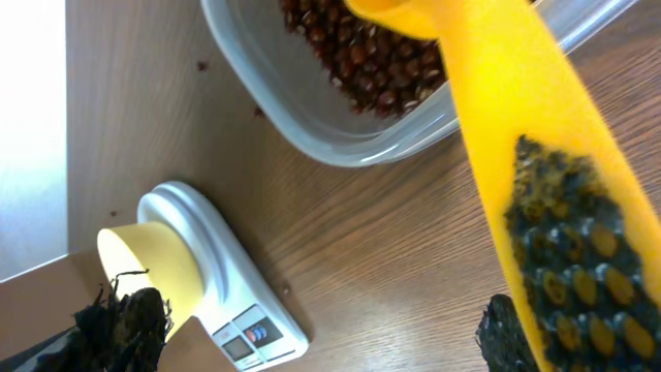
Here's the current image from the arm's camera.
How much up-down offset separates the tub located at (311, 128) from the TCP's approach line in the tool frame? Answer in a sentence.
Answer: Nudge it 3.8 cm up.
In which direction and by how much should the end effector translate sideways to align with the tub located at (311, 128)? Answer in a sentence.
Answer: It comes to 0.6 cm to the left.
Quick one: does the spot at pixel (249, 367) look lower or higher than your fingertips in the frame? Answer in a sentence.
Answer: The spot at pixel (249, 367) is lower in the frame.
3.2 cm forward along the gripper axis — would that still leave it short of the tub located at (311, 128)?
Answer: yes
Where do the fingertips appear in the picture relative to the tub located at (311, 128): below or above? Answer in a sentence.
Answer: The fingertips appear below the tub located at (311, 128) in the picture.
